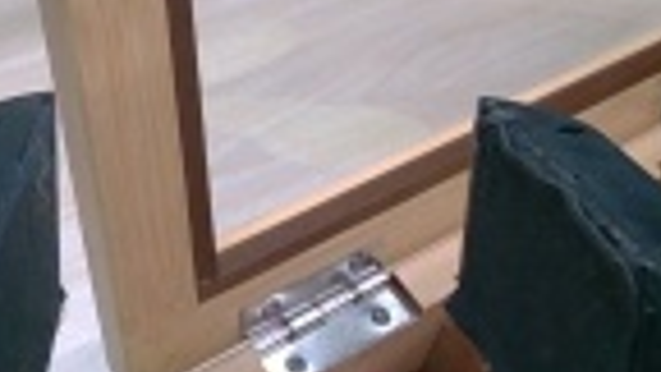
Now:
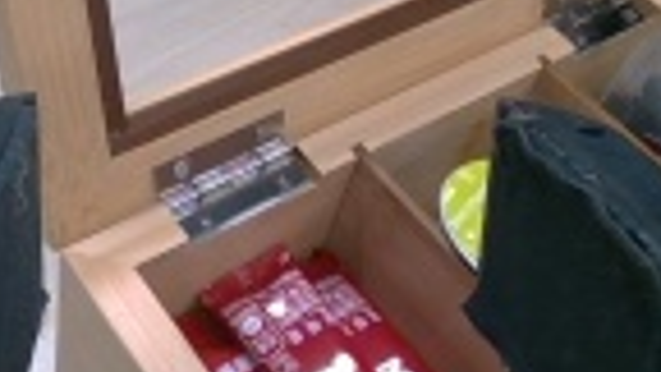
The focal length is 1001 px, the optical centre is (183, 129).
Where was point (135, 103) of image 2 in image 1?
[225, 238]
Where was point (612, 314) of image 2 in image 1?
on the gripper
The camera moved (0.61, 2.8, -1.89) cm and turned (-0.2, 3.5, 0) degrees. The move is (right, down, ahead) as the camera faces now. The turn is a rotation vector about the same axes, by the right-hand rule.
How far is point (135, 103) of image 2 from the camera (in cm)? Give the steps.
In image 1: (225, 238)
Lens distortion: small
With the camera's turn undone = (225, 238) rotated by (0.2, -3.5, 0) degrees = (164, 234)
Disparity in y = 234 - 103 = 131 px
Pixels from centre = 234 - 129 = 105 px
Depth = (focal length * move down - pixels from centre * move ahead) / disparity = (1001 * 2.8 - 105 * (-1.89)) / 131 = (2802.8 - (-198.45)) / 131 = 3001.25 / 131 = 22.9 cm
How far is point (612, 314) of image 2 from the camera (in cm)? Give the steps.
In image 1: it moves with the camera, so can't triangulate
Depth: about 8.0 cm
